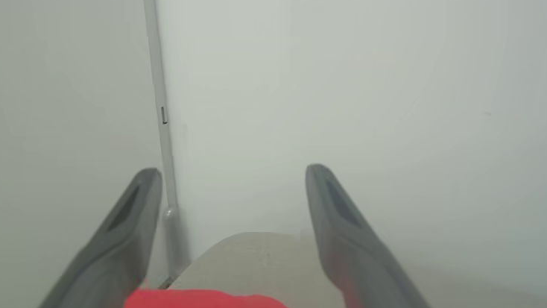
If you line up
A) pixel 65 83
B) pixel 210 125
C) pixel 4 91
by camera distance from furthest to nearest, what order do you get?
pixel 210 125 → pixel 65 83 → pixel 4 91

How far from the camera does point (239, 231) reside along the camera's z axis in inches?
30.89

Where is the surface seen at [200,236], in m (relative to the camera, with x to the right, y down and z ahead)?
(-0.171, 0.189, 0.835)

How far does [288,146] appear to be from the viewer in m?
0.670

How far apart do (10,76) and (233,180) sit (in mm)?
421

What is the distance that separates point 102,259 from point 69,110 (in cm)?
56.4

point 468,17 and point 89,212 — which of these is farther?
point 89,212

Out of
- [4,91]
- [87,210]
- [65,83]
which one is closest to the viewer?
[4,91]

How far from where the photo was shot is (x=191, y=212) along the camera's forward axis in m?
0.823

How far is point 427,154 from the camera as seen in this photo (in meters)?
0.577

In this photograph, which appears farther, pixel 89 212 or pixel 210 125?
pixel 210 125

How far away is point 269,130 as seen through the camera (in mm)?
674

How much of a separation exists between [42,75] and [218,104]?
301mm

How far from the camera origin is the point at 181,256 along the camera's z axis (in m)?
0.873

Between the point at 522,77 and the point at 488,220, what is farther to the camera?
the point at 488,220

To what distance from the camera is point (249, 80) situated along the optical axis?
657 mm

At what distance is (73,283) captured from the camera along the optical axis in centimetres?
6.6

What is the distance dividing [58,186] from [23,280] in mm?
147

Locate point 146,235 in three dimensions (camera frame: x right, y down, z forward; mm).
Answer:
(-31, 20, 87)

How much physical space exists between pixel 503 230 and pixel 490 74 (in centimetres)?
23.7

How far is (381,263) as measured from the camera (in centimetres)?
7.3

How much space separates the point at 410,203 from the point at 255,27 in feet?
1.282

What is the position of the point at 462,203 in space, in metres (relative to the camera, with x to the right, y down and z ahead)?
(0.290, 0.077, 0.581)
